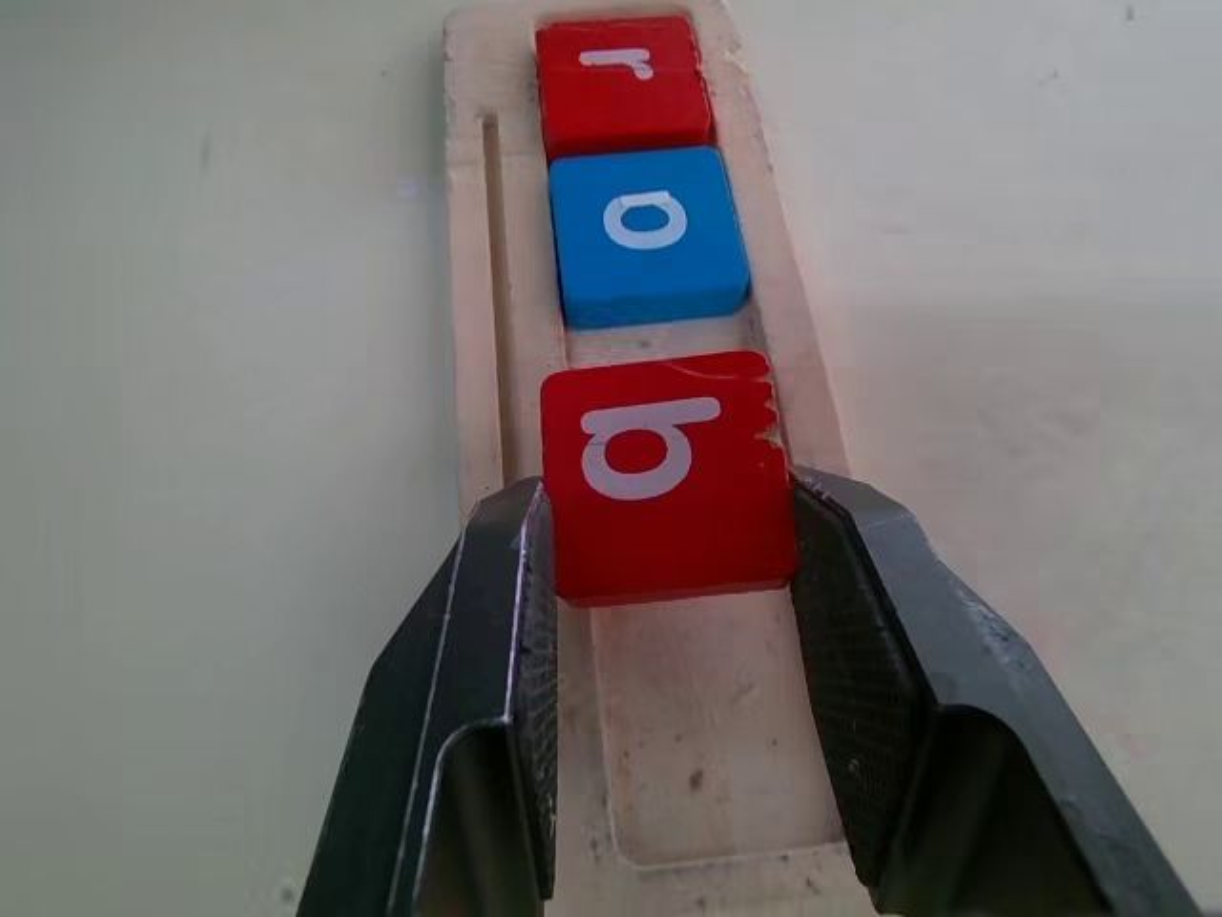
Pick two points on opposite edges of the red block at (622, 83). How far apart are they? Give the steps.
Physical span: about 3.1 cm
Opposite edges: (538, 93), (702, 75)
Apparent span = sqrt((702 - 538)^2 + (93 - 75)^2) = 165 px
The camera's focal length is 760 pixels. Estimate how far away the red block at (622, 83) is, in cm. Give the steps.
Depth = focal length * physical span / apparent span = 760 * 3.1 / 165 = 14.3 cm
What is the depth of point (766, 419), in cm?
9.9
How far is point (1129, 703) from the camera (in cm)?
10.8
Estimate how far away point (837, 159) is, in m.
0.149
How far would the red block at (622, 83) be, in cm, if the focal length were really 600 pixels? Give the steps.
Depth = focal length * physical span / apparent span = 600 * 3.1 / 165 = 11.3 cm
